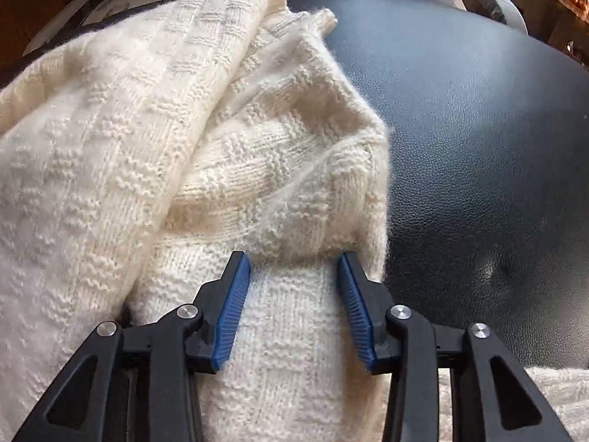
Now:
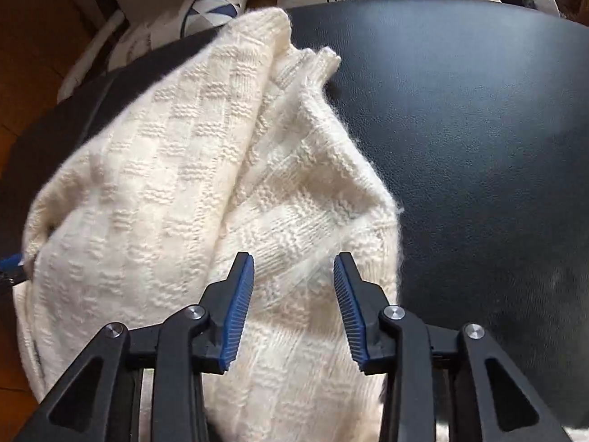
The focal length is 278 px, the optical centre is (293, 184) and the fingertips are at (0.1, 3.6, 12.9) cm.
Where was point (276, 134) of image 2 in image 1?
[269, 68]
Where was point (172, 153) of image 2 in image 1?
[162, 52]
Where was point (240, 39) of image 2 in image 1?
out of view
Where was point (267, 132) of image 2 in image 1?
[259, 67]
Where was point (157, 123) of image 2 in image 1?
[147, 31]
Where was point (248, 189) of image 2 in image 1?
[234, 109]
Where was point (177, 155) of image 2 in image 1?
[167, 55]
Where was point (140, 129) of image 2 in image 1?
[128, 32]
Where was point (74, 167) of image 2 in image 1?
[44, 64]
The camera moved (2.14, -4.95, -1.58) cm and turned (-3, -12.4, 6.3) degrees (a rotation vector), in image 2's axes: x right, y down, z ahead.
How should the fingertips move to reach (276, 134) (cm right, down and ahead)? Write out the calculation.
In image 1: (269, 68)
Lens distortion: too large to triangulate
Estimated depth ≈ 17.3 cm
Right of the camera = (x - centre x) × depth / focal length = (276 - 293) × 17.3 / 278 = -1.1 cm
Down from the camera = (y - centre y) × depth / focal length = (134 - 184) × 17.3 / 278 = -3.1 cm
Offset = (right, down, depth) - fingertips = (-1.1, -3.1, 17.3) - (0.1, 3.6, 12.9) = (-1.2, -6.7, 4.4) cm
Would the fingertips close on that exact spot? no
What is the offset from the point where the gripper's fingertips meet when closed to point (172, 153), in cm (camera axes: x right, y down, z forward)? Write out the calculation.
In image 1: (162, 52)
Lens distortion: too large to triangulate
Estimated depth ≈ 16.0 cm
Right of the camera ≈ -7.5 cm
Down from the camera ≈ -1.9 cm
Offset = (right, down, depth) - fingertips = (-7.5, -1.9, 16.0) - (0.1, 3.6, 12.9) = (-7.6, -5.5, 3.1) cm
Would the fingertips close on that exact spot? no
